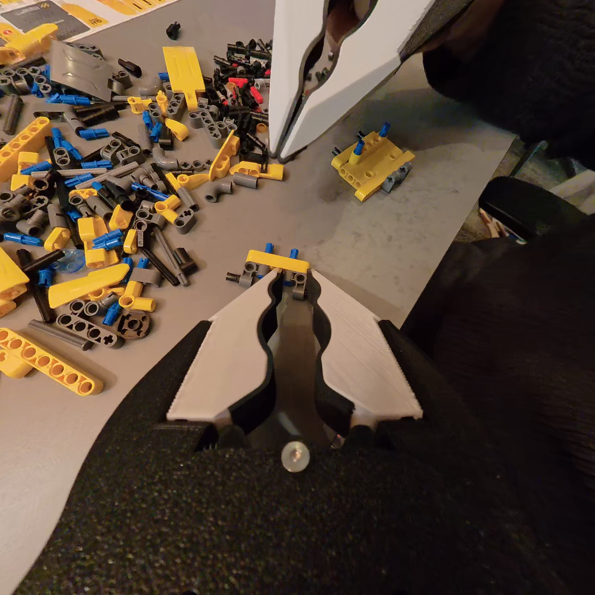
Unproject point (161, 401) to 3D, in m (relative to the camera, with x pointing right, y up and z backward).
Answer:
(-0.036, -0.028, -0.067)

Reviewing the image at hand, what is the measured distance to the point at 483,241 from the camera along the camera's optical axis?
1.009 ft

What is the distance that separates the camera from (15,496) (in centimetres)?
10.6

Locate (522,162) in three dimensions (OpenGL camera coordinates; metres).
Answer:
(1.105, 0.662, -1.225)

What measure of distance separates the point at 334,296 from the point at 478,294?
0.552 ft

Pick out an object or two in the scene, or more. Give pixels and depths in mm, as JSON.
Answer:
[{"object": "small assembly", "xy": [276, 261], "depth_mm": 152}, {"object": "grey table", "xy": [322, 225], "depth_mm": 179}]

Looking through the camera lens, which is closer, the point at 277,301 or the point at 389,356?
the point at 389,356

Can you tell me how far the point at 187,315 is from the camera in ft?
0.470

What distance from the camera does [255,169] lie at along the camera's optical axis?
177mm

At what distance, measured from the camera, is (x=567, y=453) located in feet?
0.377

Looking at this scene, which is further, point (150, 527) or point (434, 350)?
point (434, 350)

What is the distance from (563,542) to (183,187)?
0.263 m

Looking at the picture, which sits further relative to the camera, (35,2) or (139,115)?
(35,2)

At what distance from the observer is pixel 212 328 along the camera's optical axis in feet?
0.299

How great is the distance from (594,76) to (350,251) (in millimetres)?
234

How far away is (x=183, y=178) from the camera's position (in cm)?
16.7

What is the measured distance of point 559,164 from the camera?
4.718 ft

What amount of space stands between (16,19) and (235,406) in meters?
0.356
